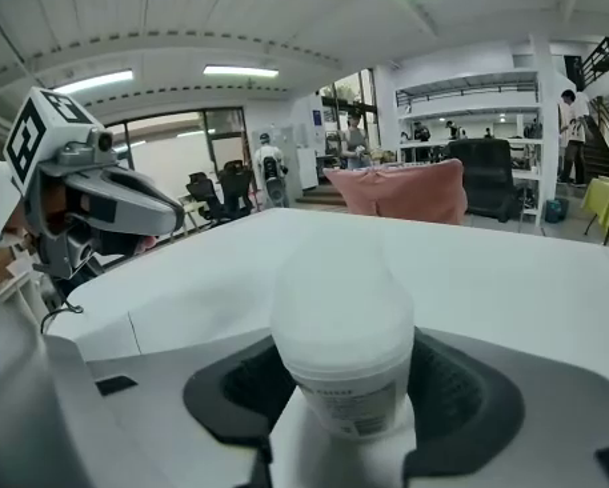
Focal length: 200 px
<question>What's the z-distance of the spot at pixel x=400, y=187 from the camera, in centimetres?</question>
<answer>Around 71.3 cm.</answer>
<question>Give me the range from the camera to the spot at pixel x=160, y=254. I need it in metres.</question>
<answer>Around 0.495 m.</answer>
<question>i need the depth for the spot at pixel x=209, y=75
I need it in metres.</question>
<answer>Around 3.279 m.</answer>
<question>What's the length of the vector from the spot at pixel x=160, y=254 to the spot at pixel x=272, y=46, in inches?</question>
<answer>Around 152.4 in.</answer>
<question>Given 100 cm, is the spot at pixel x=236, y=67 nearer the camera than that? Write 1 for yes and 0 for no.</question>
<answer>0</answer>
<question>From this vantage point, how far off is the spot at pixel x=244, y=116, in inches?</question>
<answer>Around 184.2 in.</answer>
